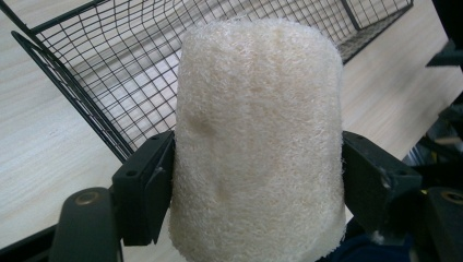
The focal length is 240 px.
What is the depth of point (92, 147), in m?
0.22
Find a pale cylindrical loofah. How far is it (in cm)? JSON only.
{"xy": [258, 204], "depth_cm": 7.2}
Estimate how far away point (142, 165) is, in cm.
7.0
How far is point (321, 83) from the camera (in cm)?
7.6
